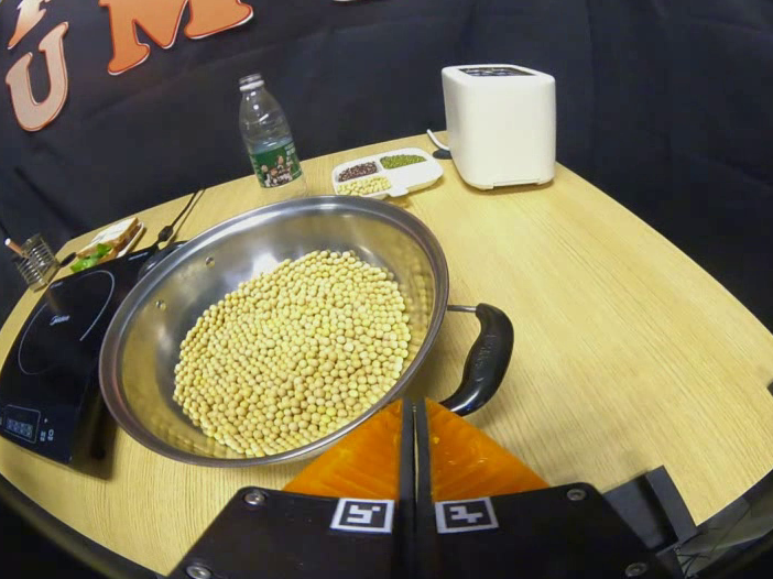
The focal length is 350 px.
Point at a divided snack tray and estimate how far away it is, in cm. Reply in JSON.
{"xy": [387, 173], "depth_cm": 52.2}
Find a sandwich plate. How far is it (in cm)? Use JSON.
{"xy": [108, 242], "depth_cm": 43.8}
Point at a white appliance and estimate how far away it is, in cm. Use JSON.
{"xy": [499, 123], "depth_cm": 38.2}
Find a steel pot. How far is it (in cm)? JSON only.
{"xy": [143, 354], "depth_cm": 22.9}
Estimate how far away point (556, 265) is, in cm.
31.3
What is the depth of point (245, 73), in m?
0.603
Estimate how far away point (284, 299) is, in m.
0.309
